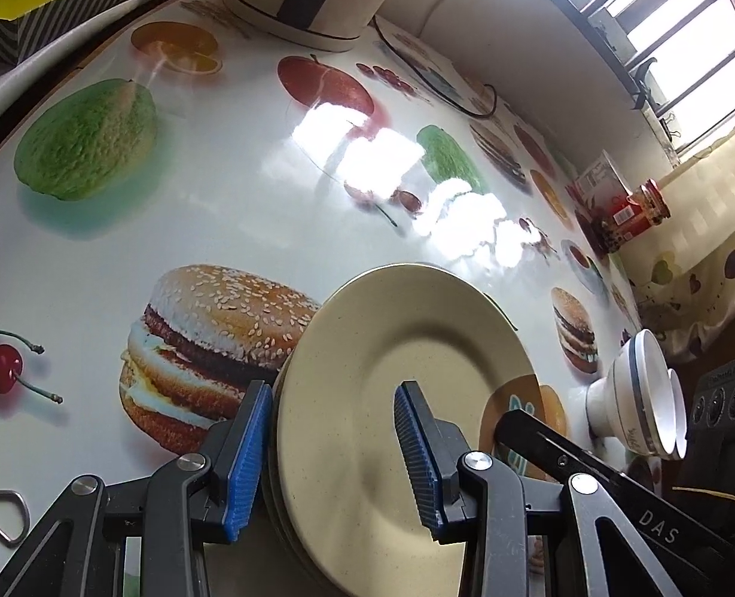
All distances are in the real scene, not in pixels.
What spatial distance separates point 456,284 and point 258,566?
0.481 ft

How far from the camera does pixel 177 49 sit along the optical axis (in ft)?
0.597

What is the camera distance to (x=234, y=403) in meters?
0.130

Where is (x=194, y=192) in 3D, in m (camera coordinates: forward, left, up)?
(0.154, 0.080, 0.050)

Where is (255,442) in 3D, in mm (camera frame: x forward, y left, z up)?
(90, 29, -39)

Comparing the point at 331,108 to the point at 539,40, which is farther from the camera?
the point at 539,40

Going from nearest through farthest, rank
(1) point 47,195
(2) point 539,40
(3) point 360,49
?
(1) point 47,195
(3) point 360,49
(2) point 539,40

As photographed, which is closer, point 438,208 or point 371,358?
point 371,358

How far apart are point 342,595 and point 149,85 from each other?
26.0cm

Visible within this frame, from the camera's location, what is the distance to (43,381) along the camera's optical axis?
90 mm

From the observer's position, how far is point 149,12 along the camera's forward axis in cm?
18.5

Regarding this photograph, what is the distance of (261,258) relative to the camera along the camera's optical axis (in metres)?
0.161

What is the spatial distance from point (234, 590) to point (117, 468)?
0.063 meters

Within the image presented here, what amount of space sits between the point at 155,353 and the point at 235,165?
104mm

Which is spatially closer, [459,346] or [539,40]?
[459,346]

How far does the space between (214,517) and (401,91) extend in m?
0.362

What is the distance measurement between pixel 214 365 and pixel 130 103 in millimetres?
151

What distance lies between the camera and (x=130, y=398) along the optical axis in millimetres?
108

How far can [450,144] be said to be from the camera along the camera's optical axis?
315mm

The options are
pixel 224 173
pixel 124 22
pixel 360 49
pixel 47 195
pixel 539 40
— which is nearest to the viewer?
pixel 47 195

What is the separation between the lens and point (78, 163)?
0.123m

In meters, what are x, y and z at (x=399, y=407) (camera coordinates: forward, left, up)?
(0.112, -0.010, -0.034)

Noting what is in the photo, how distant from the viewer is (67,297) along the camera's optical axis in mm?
106
